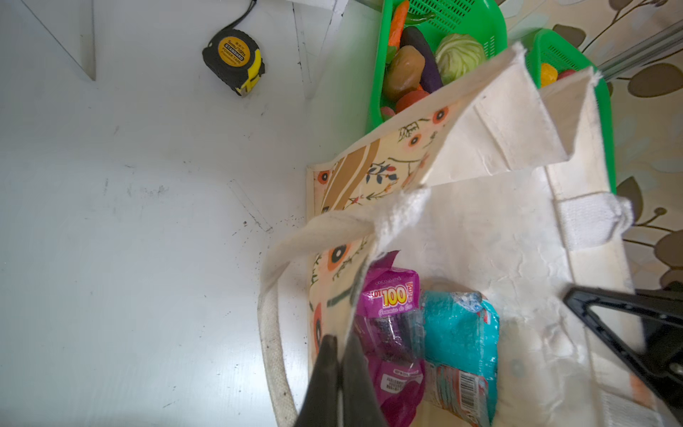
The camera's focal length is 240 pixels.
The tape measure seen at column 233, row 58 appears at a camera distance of 33.1 cm.
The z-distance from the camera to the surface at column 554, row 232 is 19.9 cm.
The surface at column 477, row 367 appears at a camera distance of 24.1 cm.
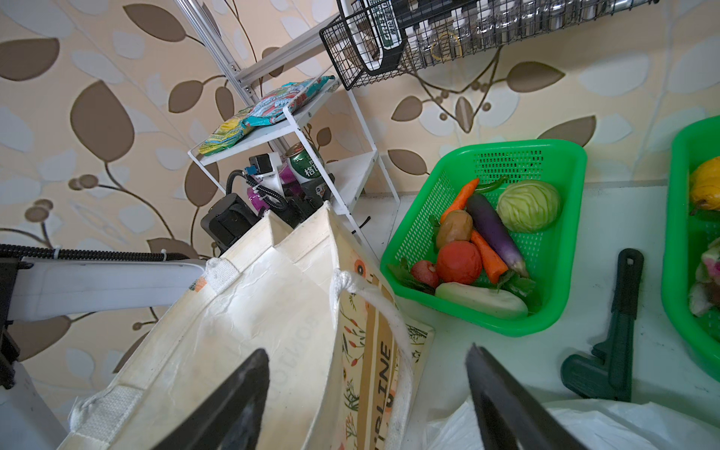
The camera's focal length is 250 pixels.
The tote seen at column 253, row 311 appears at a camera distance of 33.5 cm.
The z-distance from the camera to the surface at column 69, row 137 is 49.9 cm.
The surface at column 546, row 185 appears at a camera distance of 41.8 cm.
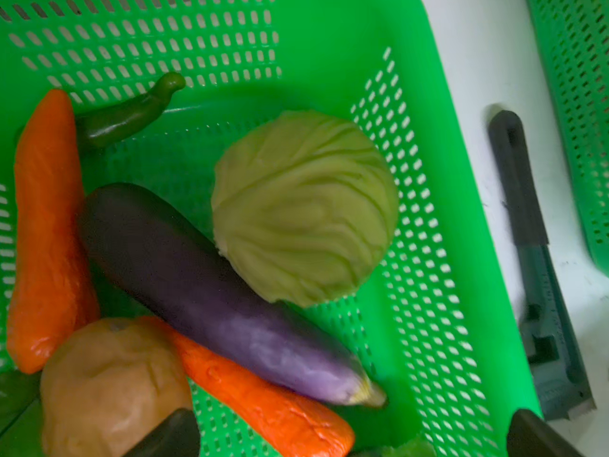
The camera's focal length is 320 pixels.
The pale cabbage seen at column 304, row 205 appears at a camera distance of 14.1 cm.
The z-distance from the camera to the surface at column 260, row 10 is 18.6 cm.
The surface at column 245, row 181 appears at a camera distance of 15.3 cm.
